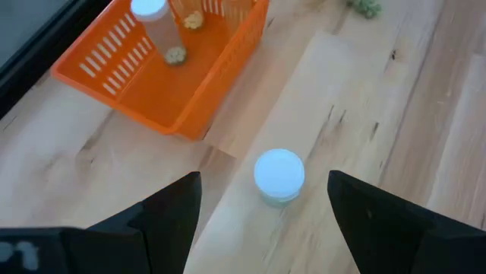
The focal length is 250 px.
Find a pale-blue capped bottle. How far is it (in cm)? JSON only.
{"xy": [279, 176], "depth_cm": 12.4}
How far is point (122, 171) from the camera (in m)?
0.20
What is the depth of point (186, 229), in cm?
8.6
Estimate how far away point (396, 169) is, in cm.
18.1
